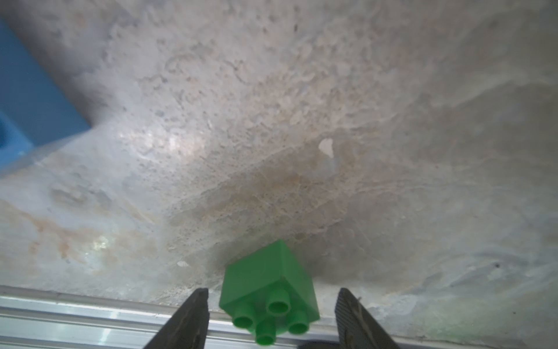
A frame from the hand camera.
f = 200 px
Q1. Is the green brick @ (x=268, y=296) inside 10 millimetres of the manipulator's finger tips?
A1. no

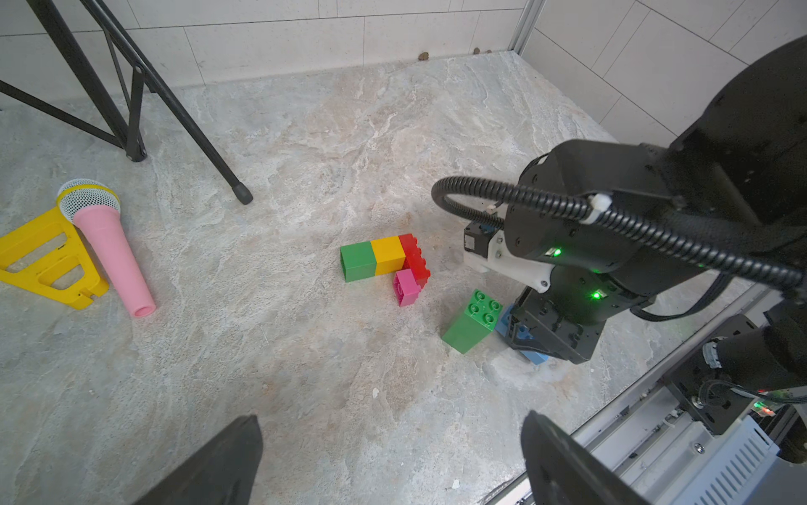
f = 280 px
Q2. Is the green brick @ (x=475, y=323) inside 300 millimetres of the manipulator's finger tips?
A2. yes

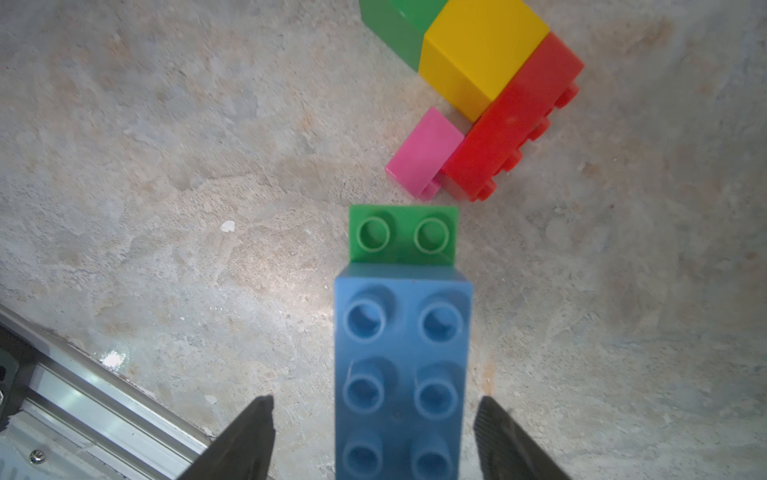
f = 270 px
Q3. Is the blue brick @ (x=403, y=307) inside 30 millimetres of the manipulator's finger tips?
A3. no

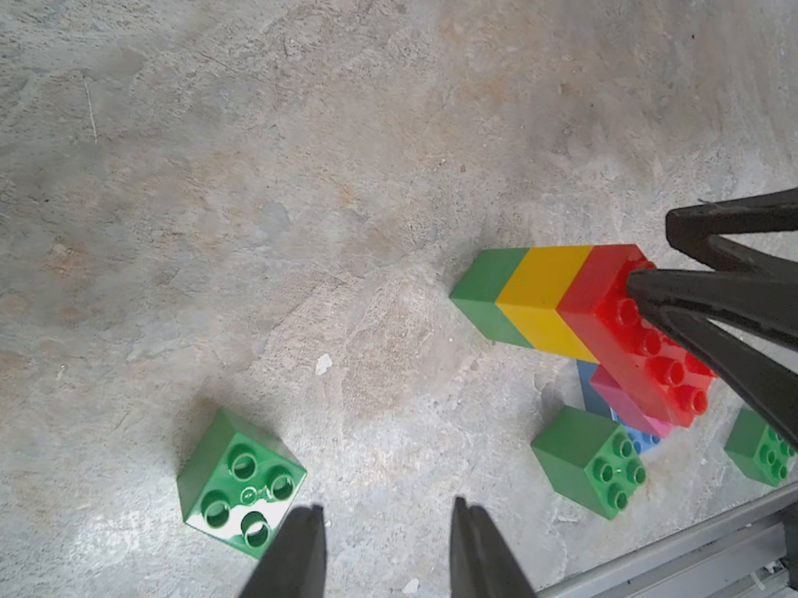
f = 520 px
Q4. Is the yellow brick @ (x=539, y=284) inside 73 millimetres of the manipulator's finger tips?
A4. no

